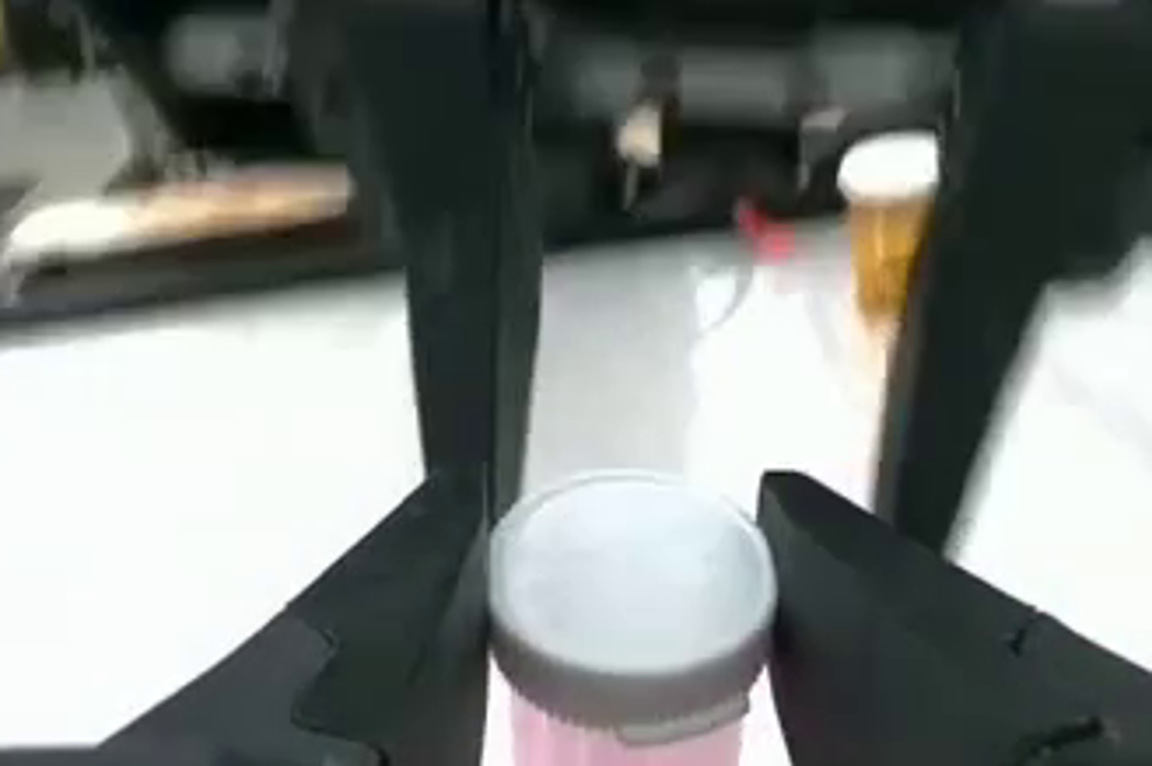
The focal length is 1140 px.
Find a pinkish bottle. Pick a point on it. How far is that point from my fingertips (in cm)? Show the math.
Where the fingertips would meet: at (630, 517), depth ≈ 11.0 cm
Pinkish bottle: at (635, 592), depth ≈ 9.6 cm
Ahead = object depth - fingertip depth = 9.6 - 11.0 = -1.4 cm
Right of the fingertips ≈ -0.1 cm
Down from the fingertips ≈ 0.4 cm
Total distance = sqrt(ahead^2 + right^2 + down^2) = sqrt((-1.4)^2 + (-0.1)^2 + 0.4^2) = 1.5 cm
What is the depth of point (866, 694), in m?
0.079
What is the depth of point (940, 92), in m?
0.145
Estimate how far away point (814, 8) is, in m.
0.142
